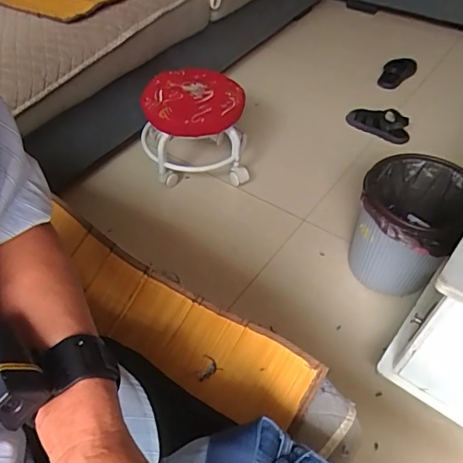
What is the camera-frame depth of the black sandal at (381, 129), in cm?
144.9
